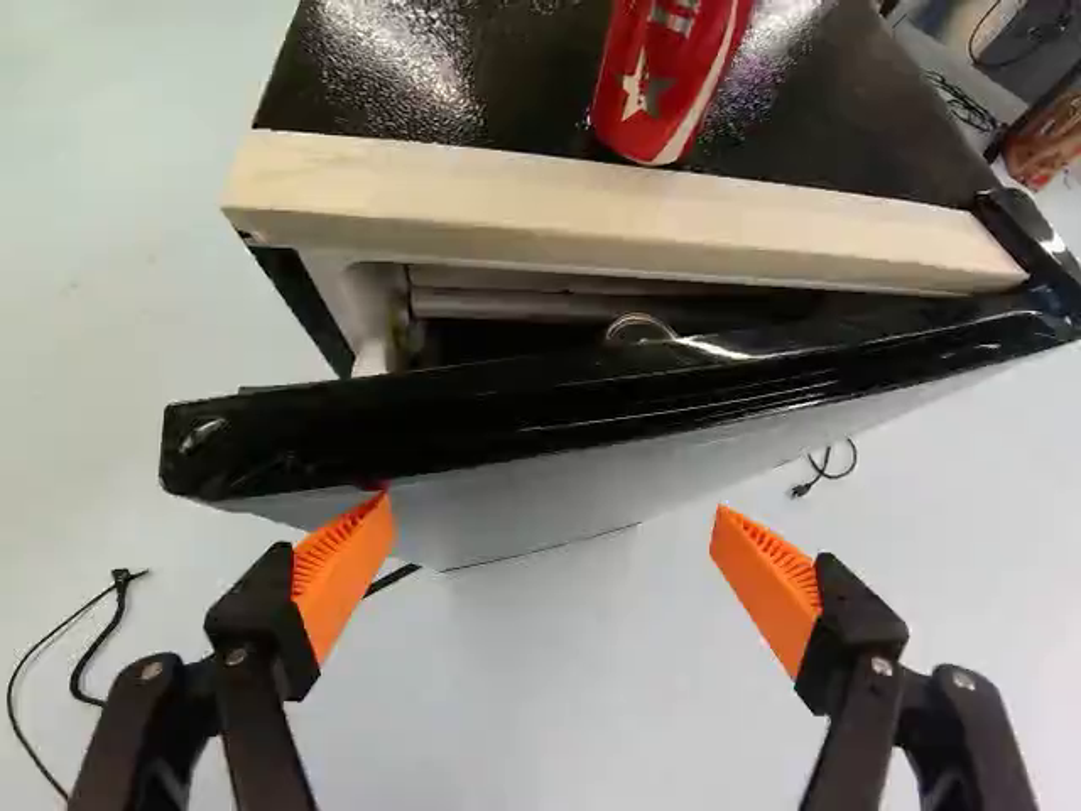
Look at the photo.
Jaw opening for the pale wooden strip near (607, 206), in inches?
approx. 2.3 in
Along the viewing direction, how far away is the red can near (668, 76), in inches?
approx. 7.0 in
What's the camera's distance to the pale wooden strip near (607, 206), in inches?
approx. 8.2 in
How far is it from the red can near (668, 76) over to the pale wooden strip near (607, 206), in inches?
approx. 2.3 in
